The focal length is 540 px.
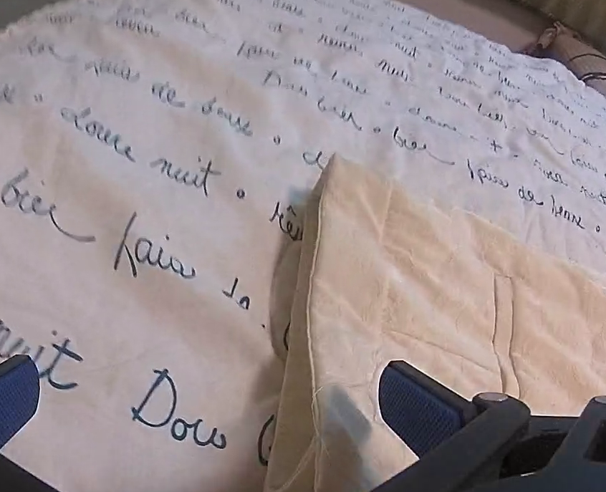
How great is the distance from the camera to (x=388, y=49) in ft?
1.674

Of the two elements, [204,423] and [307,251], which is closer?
[204,423]

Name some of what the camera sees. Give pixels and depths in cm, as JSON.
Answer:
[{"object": "white bedcover", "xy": [80, 200], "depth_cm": 23.0}, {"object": "cream towel", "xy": [474, 301], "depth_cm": 26.3}]

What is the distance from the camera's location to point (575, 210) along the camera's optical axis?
408 millimetres

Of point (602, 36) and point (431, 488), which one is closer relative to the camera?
point (431, 488)

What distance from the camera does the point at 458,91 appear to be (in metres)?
0.505

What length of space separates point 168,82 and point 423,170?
0.592ft

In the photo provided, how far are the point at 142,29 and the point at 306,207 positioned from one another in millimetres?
199

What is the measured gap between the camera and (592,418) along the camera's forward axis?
0.282 feet

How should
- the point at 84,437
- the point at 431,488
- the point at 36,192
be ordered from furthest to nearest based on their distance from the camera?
the point at 36,192
the point at 84,437
the point at 431,488

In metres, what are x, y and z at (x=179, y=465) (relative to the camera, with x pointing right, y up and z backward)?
(-0.039, -0.073, -0.165)

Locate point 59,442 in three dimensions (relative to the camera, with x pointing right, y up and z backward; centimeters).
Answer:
(-7.8, -6.6, -15.5)

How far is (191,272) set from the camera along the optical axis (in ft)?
0.740

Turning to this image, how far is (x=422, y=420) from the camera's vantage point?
117mm

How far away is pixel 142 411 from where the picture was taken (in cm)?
17.5

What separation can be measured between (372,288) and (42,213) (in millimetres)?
149

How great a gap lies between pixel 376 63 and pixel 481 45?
0.962ft

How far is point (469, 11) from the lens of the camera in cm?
137.5
